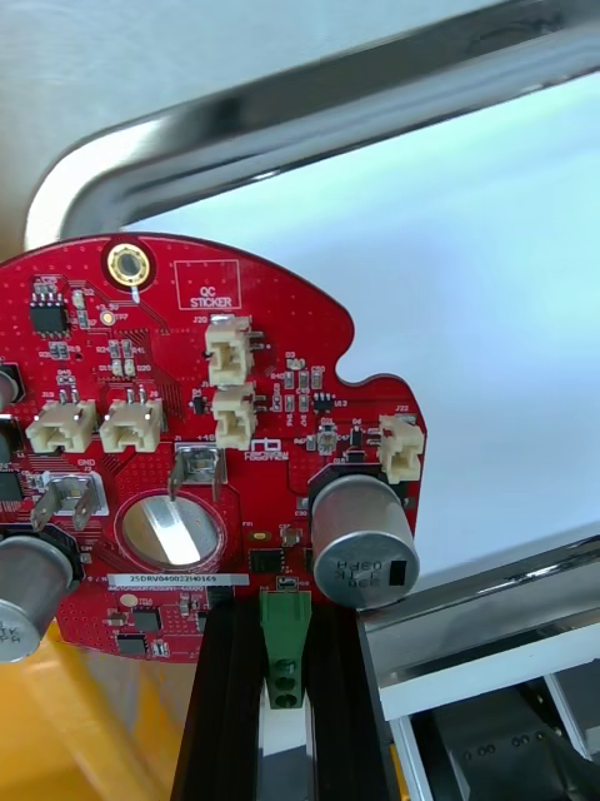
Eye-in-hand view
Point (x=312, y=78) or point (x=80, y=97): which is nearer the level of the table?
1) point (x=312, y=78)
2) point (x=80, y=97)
2) point (x=80, y=97)
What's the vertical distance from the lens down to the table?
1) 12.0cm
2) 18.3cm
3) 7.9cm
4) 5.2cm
2) 18.3cm
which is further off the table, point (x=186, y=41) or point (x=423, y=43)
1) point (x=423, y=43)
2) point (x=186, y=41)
1) point (x=423, y=43)
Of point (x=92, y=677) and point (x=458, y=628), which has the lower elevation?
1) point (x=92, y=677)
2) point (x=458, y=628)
2) point (x=458, y=628)
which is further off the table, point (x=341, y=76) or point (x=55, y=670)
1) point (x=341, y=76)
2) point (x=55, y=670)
2) point (x=55, y=670)
